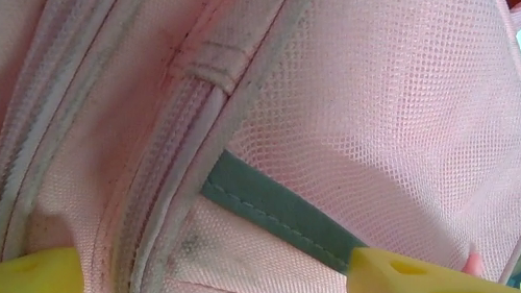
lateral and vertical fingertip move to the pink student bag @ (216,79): Right: 0.0 centimetres, then up: 4.5 centimetres.
